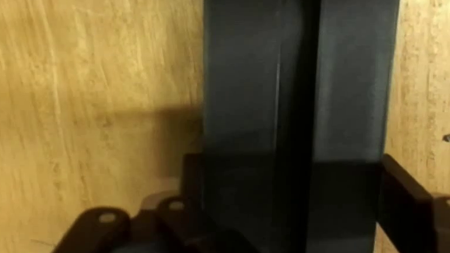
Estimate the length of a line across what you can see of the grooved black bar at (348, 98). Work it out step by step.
Real span ≈ 2.4 cm
Endpoints: (316, 95), (386, 102)
Span in the image = √((386 − 316)² + (102 − 95)²) = 70 px
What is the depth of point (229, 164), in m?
0.15
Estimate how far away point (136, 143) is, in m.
0.18
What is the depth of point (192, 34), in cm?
16.6
